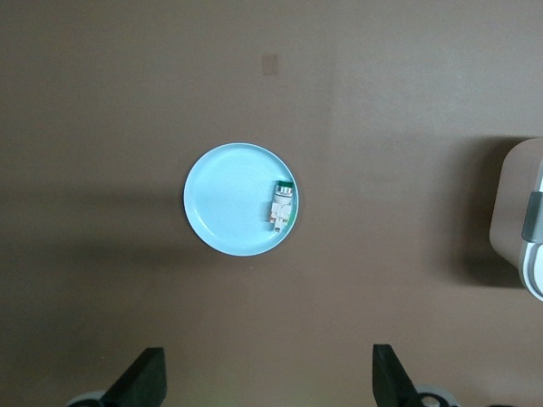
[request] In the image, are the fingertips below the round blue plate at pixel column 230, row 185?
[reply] yes
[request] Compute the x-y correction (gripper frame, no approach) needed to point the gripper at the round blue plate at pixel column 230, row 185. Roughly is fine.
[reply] 9 centimeters left / 8 centimeters up
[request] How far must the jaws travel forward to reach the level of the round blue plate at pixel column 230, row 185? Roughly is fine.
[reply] roughly 42 centimeters
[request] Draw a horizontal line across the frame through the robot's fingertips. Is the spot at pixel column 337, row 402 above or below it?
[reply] below
